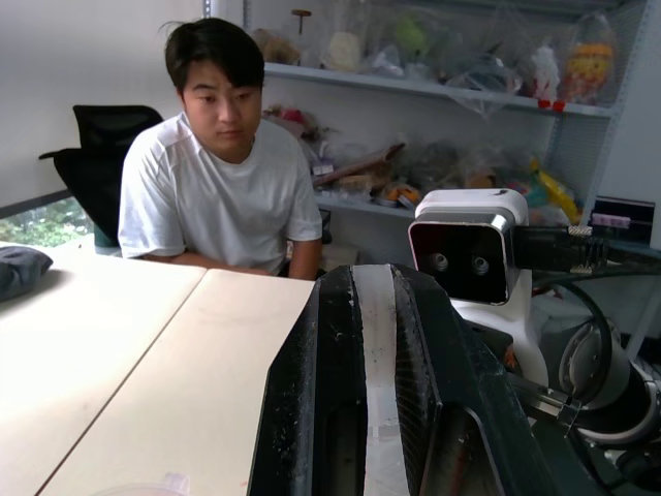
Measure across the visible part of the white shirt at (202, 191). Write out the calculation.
Actual span ≈ 46.0 cm
Edges: (122, 184), (314, 201)
Span in pixels = √((314 - 122)² + (201 - 184)²) = 193 px
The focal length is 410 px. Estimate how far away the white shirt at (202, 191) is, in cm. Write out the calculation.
Distance = focal length · actual span / span in pixels = 410 · 46.0 / 193 = 97.7 cm
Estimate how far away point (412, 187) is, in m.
1.58
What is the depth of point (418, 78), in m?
1.46
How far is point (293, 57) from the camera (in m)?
1.57
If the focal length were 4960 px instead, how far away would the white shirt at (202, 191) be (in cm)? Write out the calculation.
Distance = focal length · actual span / span in pixels = 4960 · 46.0 / 193 = 1182.2 cm
